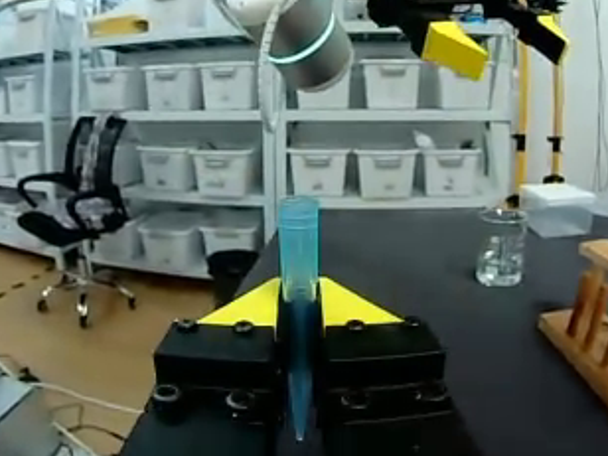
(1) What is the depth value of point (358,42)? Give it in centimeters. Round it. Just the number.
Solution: 214
